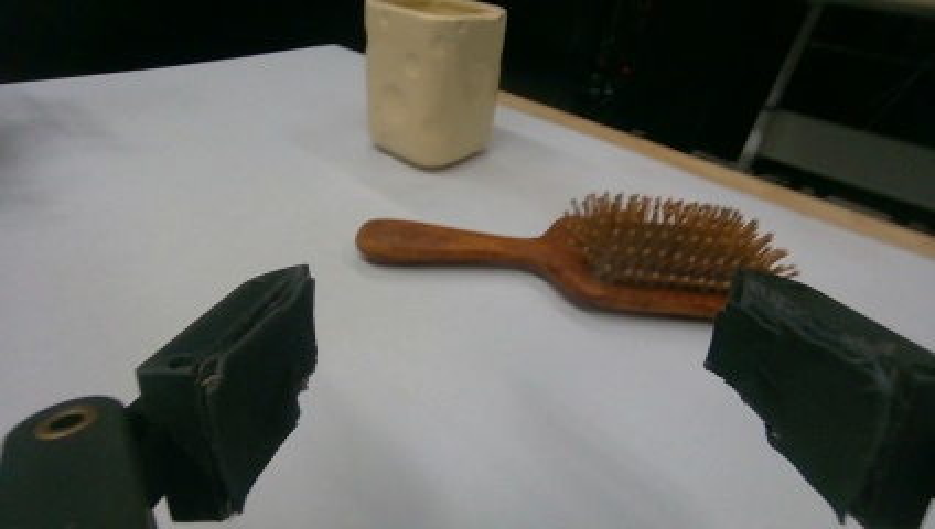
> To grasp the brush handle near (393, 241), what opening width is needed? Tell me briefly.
The brush handle near (393, 241) has a width of 2.0 centimeters.
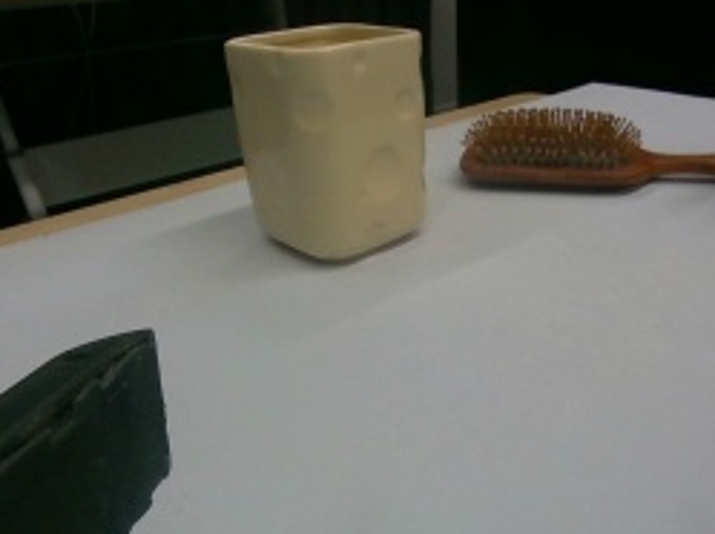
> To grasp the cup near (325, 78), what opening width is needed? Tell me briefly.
The cup near (325, 78) has a width of 9.8 centimeters.
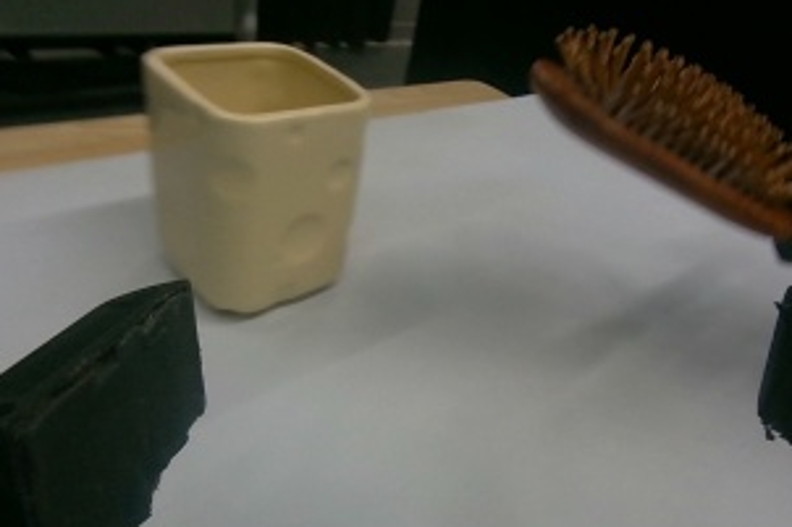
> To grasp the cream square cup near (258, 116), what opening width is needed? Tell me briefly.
The cream square cup near (258, 116) has a width of 9.8 centimeters.
